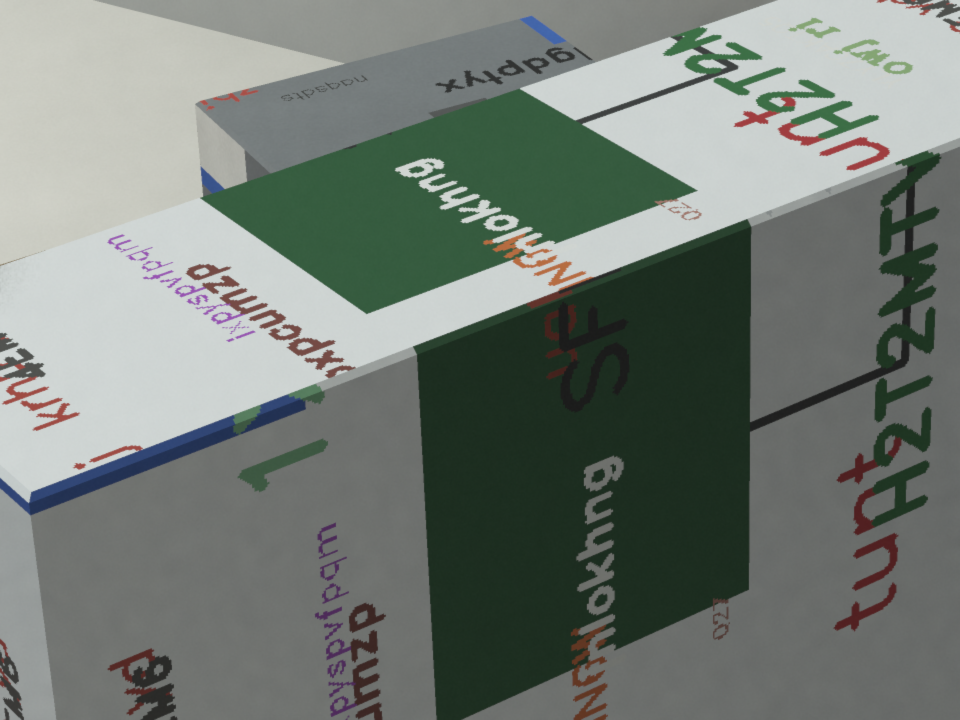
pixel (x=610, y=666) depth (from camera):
434 mm
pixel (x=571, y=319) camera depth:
404 mm
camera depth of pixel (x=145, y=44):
939 mm
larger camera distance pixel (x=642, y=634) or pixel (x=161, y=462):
pixel (x=642, y=634)
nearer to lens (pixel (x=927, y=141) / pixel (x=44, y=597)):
pixel (x=44, y=597)
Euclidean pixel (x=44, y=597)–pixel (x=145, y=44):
581 mm
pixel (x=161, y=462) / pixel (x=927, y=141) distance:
120 mm
